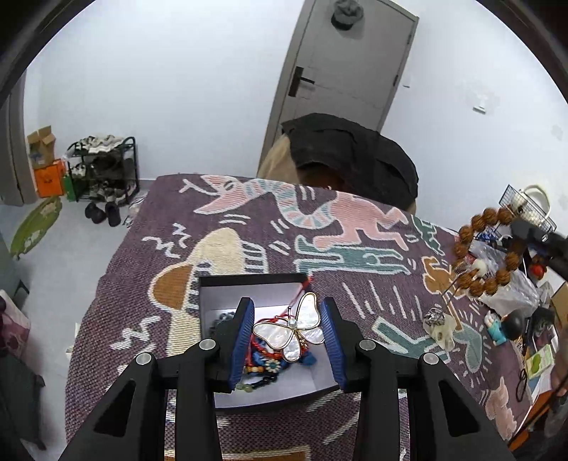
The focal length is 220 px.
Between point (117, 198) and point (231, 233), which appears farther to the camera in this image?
point (117, 198)

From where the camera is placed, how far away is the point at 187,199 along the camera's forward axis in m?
0.346

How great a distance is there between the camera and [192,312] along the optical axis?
0.695 ft

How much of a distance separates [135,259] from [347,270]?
0.974 feet

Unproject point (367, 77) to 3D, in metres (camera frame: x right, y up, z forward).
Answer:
(0.605, 1.259, 1.173)

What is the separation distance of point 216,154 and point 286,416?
166.7 cm

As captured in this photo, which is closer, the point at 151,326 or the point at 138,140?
the point at 151,326

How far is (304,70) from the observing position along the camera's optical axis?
112.9 centimetres

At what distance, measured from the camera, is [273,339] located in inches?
4.69

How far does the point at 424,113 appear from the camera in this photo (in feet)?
3.323

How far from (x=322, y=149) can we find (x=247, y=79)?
1.097 m

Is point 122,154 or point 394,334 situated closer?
point 394,334

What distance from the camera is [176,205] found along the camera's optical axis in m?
0.329

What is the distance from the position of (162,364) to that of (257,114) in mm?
1605

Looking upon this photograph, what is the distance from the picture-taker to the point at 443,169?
3.077 feet

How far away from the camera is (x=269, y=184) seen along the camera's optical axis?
15.88 inches

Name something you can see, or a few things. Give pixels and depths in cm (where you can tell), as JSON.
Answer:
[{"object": "white mother-of-pearl butterfly brooch", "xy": [289, 332], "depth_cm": 12.0}, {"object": "patterned cloth", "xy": [249, 220], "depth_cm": 35.4}, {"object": "black garment", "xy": [351, 160], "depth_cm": 60.1}, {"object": "open black jewelry box", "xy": [227, 284], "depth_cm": 19.6}, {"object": "pale pendant", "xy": [440, 326], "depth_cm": 26.0}, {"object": "shoe rack", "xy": [103, 170]}]

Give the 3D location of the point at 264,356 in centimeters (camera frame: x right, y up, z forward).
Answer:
(-1.9, -10.0, 18.1)
